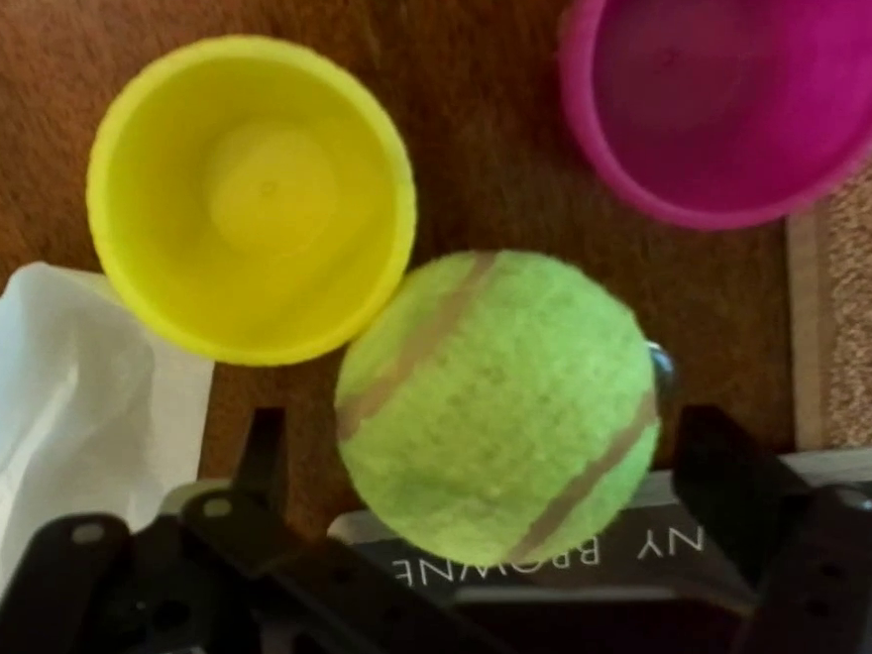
- far object the magenta cup at column 671, row 61 vs the yellow-green tennis ball: magenta cup
- the yellow-green tennis ball width across (m): 0.056
- depth to the yellow cup at column 270, row 187 (m): 0.160
